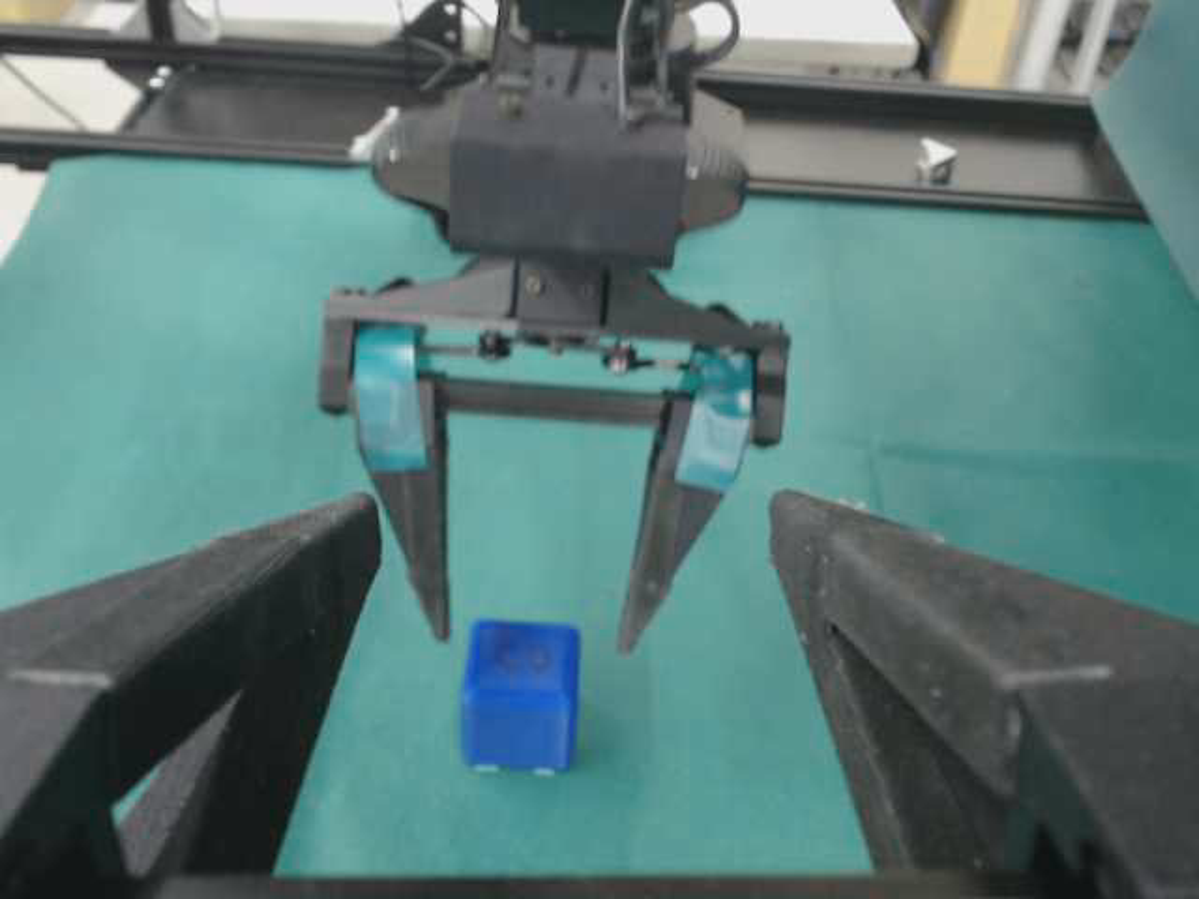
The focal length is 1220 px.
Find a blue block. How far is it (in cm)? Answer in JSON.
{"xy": [519, 699], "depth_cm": 40.7}
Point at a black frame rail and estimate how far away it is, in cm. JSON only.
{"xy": [900, 178], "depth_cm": 77.6}
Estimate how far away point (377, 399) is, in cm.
32.4
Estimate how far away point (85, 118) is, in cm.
78.5
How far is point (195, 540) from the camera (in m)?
0.504
